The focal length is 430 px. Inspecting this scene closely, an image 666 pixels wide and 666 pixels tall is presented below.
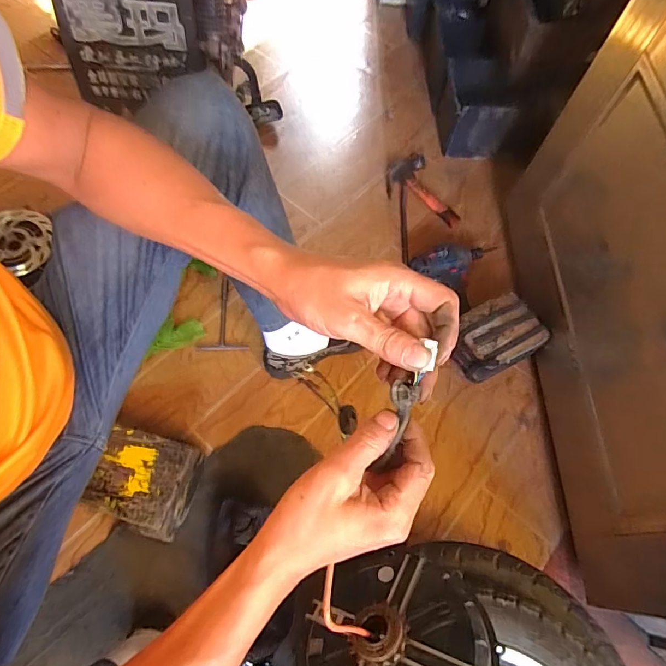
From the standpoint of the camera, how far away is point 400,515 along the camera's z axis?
275 mm

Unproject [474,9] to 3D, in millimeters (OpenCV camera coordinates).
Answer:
(372, -858, 1251)

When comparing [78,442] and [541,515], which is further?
[541,515]

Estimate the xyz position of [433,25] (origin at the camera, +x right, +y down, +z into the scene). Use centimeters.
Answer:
(28.9, -90.0, 137.0)

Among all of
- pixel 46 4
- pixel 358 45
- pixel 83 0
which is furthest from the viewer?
pixel 358 45

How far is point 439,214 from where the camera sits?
3.484 feet

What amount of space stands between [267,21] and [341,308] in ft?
5.035

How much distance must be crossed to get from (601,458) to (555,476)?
9.0cm

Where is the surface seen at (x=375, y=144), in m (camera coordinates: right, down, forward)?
(0.105, -0.474, 1.151)

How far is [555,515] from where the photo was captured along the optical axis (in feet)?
2.473

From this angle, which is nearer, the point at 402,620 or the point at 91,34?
the point at 402,620

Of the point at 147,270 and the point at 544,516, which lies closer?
the point at 147,270

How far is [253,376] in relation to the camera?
0.816m

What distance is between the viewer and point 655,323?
31.11 inches

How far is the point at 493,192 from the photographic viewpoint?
1.118m

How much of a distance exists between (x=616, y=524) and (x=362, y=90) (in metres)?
1.188

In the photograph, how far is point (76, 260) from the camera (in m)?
0.467

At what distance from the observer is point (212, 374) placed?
0.807 metres

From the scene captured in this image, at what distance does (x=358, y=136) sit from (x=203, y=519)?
98.8cm

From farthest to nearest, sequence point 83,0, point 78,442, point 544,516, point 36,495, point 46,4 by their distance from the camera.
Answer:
point 46,4
point 544,516
point 83,0
point 78,442
point 36,495

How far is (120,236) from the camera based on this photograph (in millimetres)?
471

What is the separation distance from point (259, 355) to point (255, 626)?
1.927 feet

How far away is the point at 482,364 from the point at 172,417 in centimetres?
56.7
